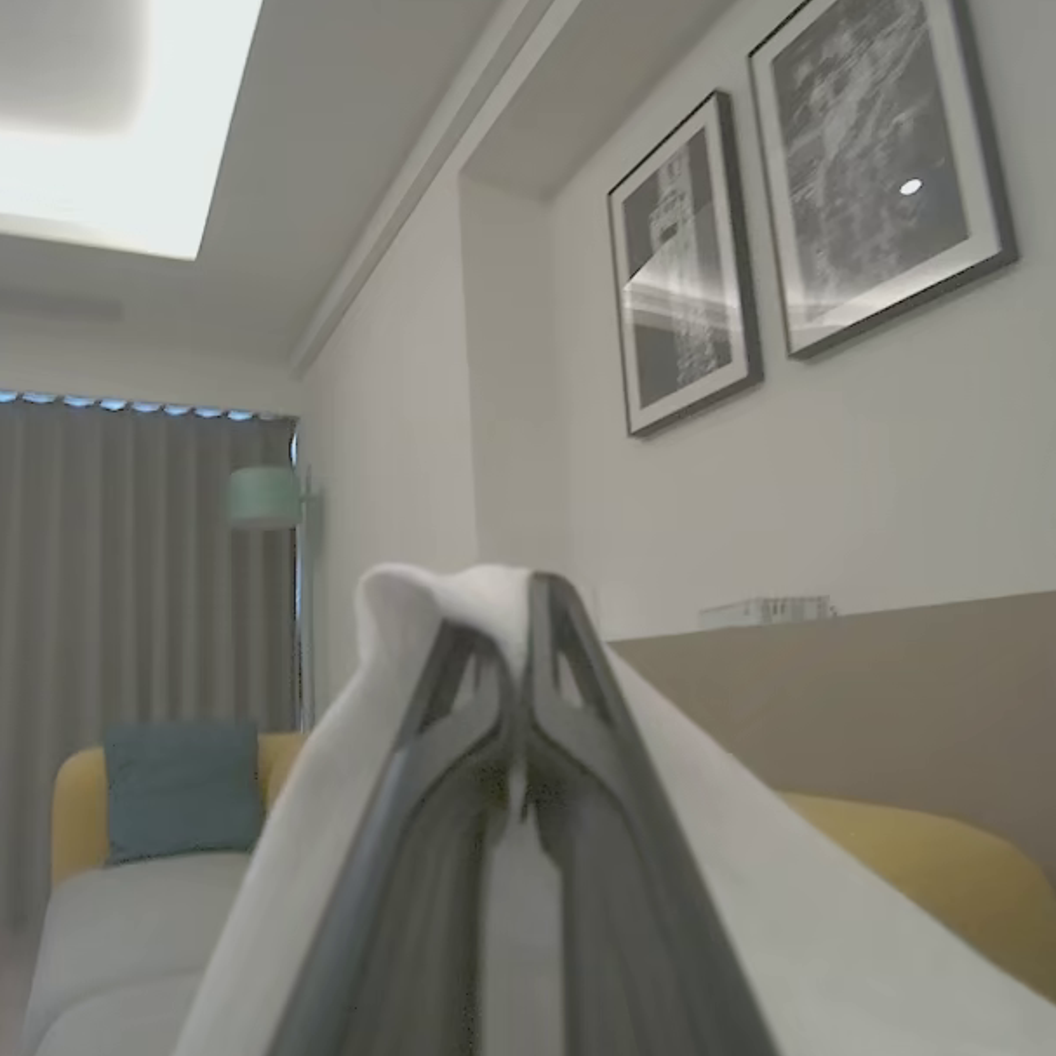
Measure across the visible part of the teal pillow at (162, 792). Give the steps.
Physical span: about 43.7 cm
Endpoints: (109, 795), (258, 789)
Span in pixels = sqrt((258 - 109)^2 + (795 - 789)^2) = 149 px
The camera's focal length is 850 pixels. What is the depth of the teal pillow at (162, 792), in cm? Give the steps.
Depth = focal length * physical span / span in pixels = 850 * 43.7 / 149 = 249.3 cm
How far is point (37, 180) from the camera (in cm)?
286.5
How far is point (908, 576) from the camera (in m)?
1.339
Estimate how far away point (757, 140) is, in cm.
166.0
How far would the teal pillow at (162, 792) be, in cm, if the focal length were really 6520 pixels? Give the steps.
Depth = focal length * physical span / span in pixels = 6520 * 43.7 / 149 = 1912.2 cm
